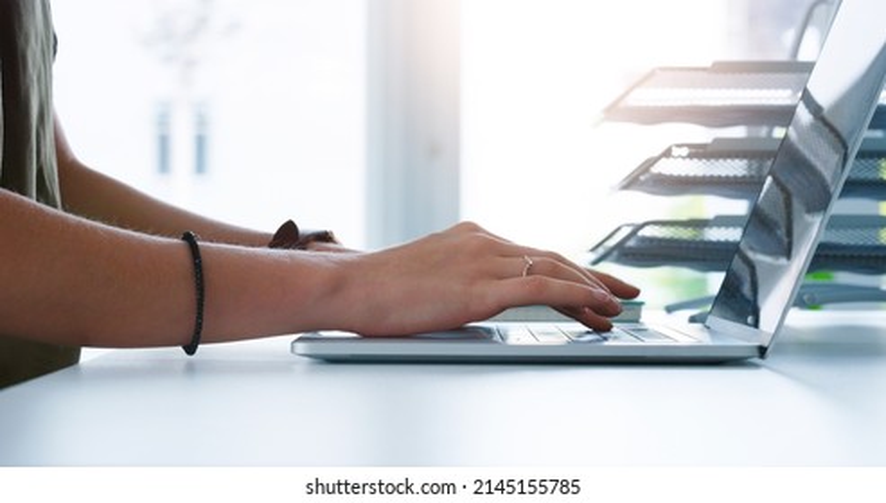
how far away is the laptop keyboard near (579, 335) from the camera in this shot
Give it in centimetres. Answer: about 94.7 centimetres
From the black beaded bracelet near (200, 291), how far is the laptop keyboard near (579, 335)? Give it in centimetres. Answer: about 21.2 centimetres
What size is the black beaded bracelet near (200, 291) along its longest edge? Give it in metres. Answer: about 0.060 metres
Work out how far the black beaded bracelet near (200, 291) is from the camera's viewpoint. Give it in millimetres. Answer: about 876 millimetres
